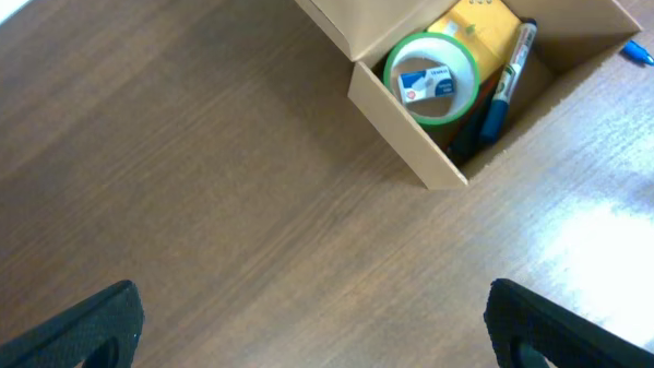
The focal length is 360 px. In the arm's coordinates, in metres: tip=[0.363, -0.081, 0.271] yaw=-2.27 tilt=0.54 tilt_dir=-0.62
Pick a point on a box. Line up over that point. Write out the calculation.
Box: at (369, 9)
Going straight down, the gripper lands at: (329, 226)
Gap right in the picture ≈ 0.032 m
Gap up in the picture ≈ 0.182 m
Picture right, in the arm's axes = (cos(yaw), sin(yaw)) = (cos(-2.27), sin(-2.27)) = (-0.644, -0.765)
Picture up, in the arm's axes = (-sin(yaw), cos(yaw)) = (0.765, -0.644)
Move = gap right × picture right + gap up × picture up = 0.032 × (-0.644, -0.765) + 0.182 × (0.765, -0.644) = (0.119, -0.142) m
New position = tip + move = (0.363, -0.081) + (0.119, -0.142) = (0.482, -0.223) m
Distance to move = √(0.119² + (-0.142)²) = 0.185 m
Already lined up (within 0.02 m)? 0.185 ≥ 0.02, so no
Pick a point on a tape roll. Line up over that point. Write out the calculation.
Tape roll: at (430, 46)
Going straight down, the gripper lands at: (329, 226)
Gap right in the picture ≈ 0.100 m
Gap up in the picture ≈ 0.182 m
Picture right, in the arm's axes = (cos(yaw), sin(yaw)) = (cos(-2.27), sin(-2.27)) = (-0.644, -0.765)
Picture up, in the arm's axes = (-sin(yaw), cos(yaw)) = (0.765, -0.644)
Move = gap right × picture right + gap up × picture up = 0.100 × (-0.644, -0.765) + 0.182 × (0.765, -0.644) = (0.075, -0.194) m
New position = tip + move = (0.363, -0.081) + (0.075, -0.194) = (0.438, -0.275) m
Distance to move = √(0.075² + (-0.194)²) = 0.208 m
Already lined up (within 0.02 m)? 0.208 ≥ 0.02, so no
